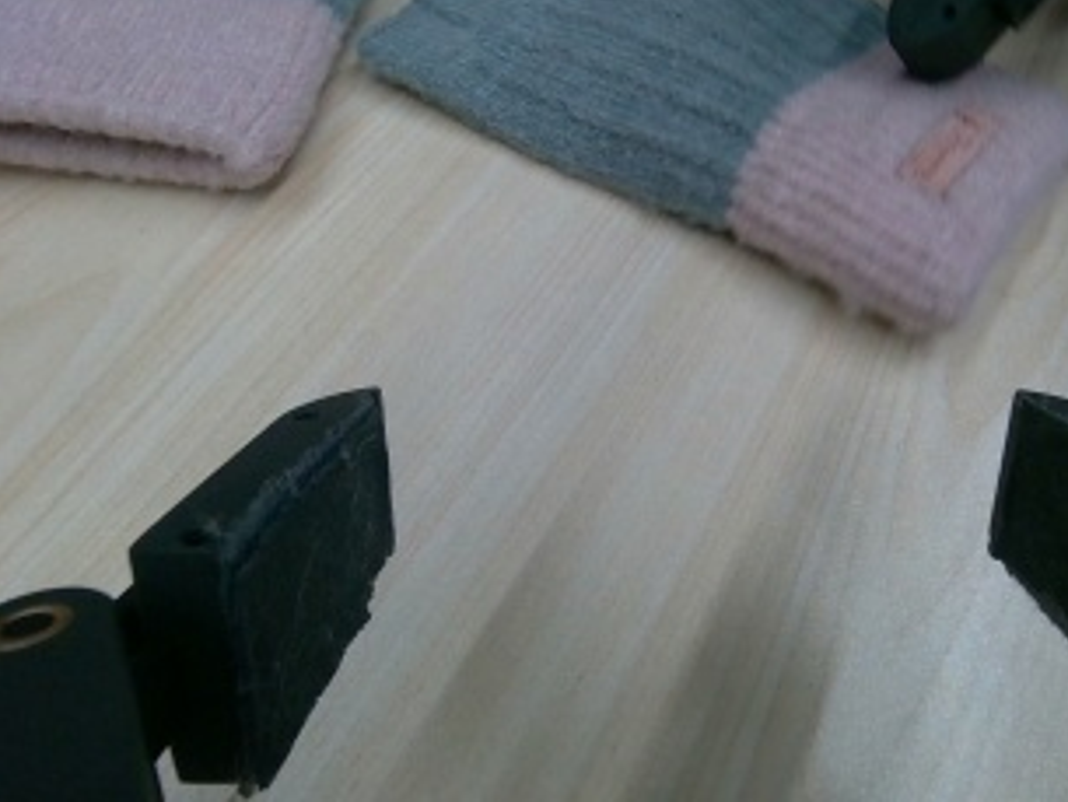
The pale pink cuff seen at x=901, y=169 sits 16.0 centimetres from the camera.
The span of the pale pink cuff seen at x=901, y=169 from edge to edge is 5.7 centimetres.
